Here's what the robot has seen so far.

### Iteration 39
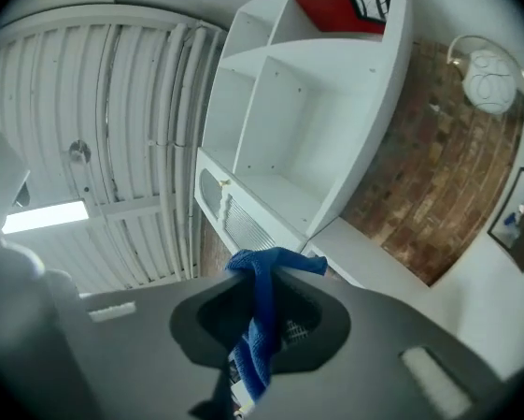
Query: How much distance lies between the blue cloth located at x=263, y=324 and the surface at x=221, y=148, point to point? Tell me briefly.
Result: About 30 in.

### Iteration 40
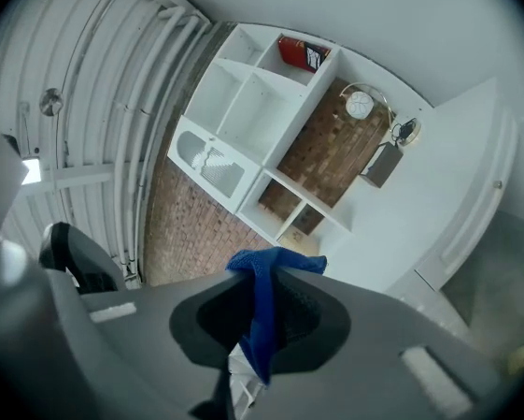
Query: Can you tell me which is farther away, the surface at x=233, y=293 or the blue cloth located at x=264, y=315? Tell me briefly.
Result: Farther: the blue cloth located at x=264, y=315
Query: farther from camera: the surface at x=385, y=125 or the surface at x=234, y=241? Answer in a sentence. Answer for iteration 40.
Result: The surface at x=234, y=241 sits farther back.
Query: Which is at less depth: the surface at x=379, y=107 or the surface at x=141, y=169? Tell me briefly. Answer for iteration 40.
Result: The surface at x=379, y=107, by the look of it.
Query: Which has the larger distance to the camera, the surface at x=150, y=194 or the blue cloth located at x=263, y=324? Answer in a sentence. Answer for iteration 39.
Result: The surface at x=150, y=194 is further away.
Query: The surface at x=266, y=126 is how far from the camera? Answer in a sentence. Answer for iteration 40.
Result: Its depth is about 31 in.
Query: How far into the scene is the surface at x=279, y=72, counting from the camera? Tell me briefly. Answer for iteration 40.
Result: Approximately 25 in.
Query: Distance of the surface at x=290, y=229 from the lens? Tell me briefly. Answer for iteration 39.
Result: Close to 14 in.
